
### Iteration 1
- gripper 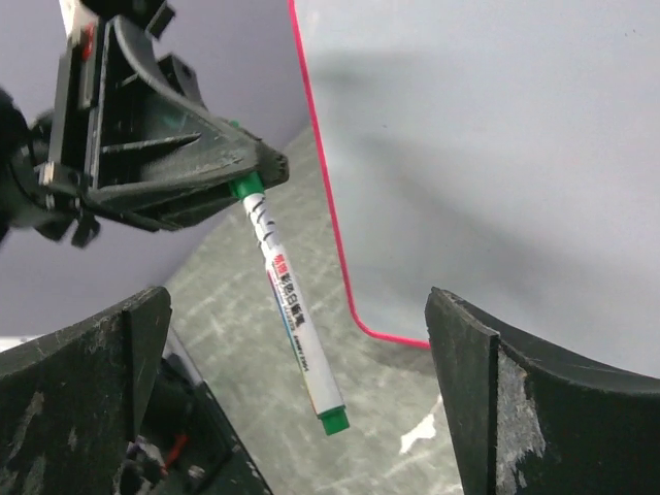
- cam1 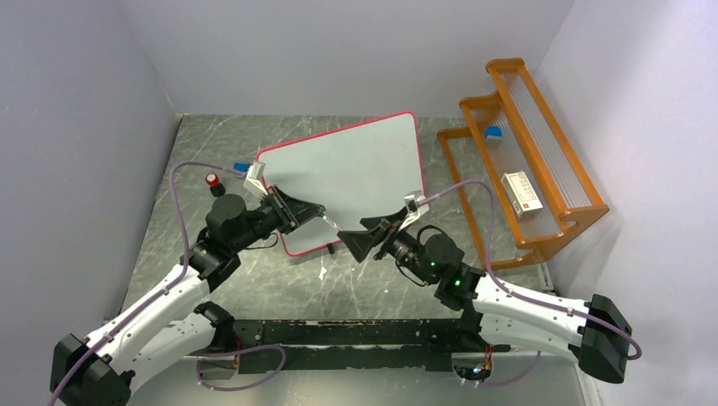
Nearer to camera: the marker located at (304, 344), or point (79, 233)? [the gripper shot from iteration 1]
The marker located at (304, 344).

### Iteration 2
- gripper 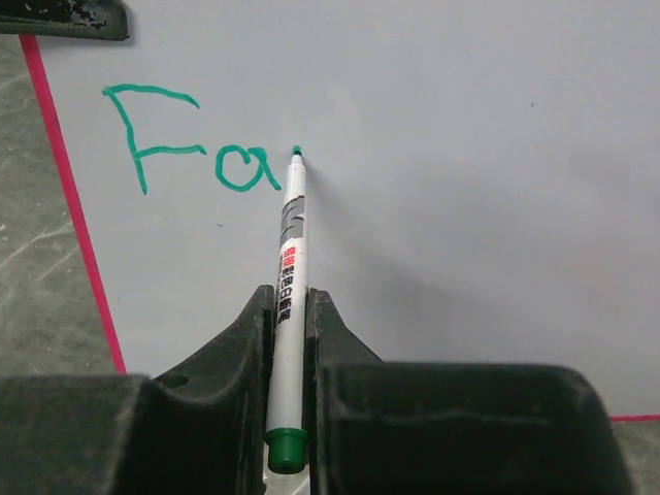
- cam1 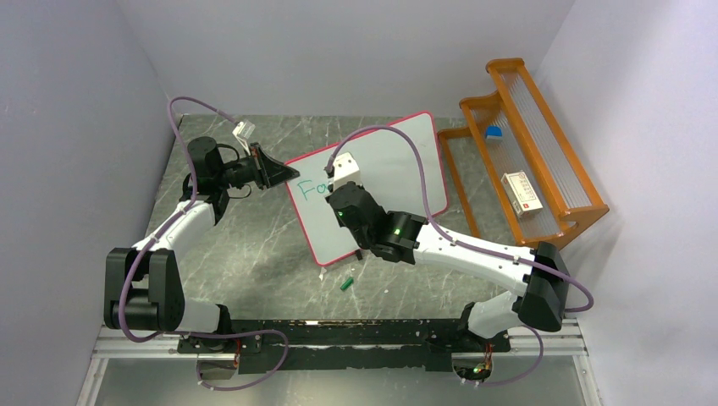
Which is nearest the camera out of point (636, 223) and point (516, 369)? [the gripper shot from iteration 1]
Closer: point (516, 369)

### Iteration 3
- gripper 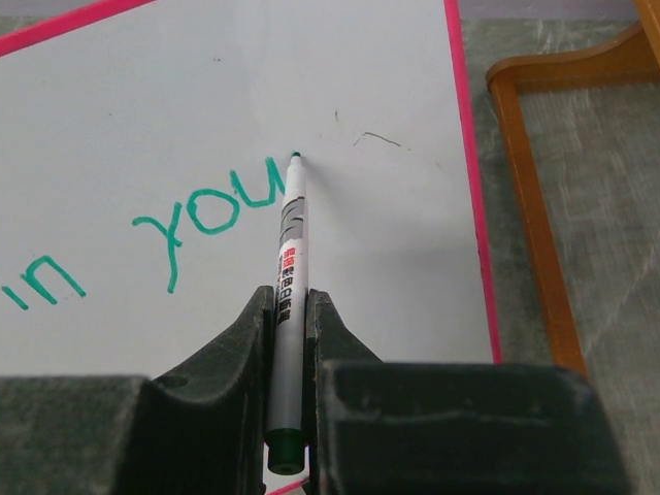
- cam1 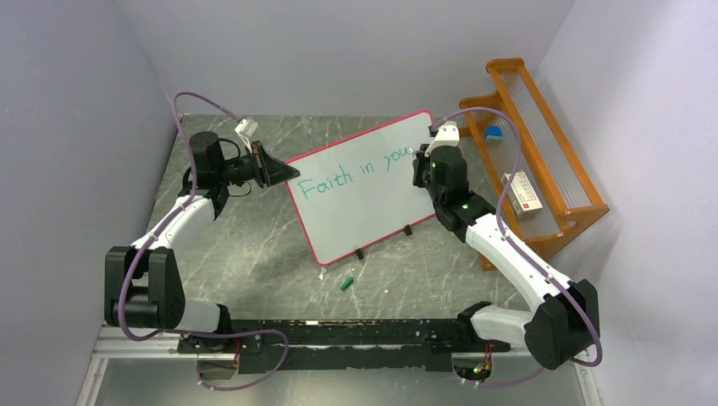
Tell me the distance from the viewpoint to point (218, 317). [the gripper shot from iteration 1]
It's roughly 59.1 cm from the lens.
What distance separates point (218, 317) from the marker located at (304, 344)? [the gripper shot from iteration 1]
They're about 45.7 cm apart.
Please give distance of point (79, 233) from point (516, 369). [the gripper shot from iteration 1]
About 24.6 cm apart.
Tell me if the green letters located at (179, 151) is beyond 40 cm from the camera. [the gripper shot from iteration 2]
No.
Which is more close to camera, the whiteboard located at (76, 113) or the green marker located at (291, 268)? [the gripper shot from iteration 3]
the green marker
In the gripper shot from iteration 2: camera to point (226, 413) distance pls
It's roughly 6.2 cm from the lens.
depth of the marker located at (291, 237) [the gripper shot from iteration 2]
I'd say 15.3 cm.
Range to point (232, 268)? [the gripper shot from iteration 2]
23.4 cm, roughly.
